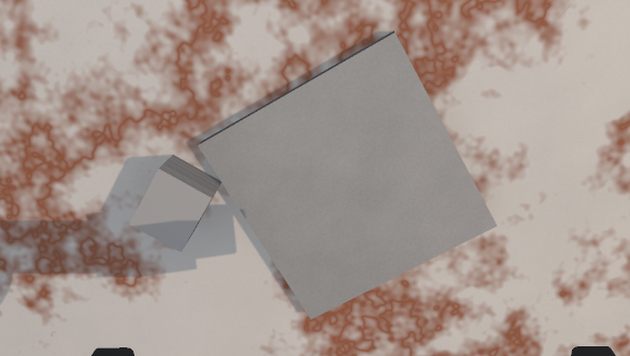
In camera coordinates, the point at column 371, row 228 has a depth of 9.3 inches.
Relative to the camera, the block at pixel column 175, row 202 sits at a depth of 8.9 inches.
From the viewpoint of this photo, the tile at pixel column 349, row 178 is 9.1 inches away.
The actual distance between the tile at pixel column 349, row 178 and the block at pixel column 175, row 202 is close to 2.4 inches.
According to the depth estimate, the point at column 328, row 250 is 9.5 inches from the camera.
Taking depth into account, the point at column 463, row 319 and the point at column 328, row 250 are 2.4 inches apart.
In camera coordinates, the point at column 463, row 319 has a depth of 9.9 inches.
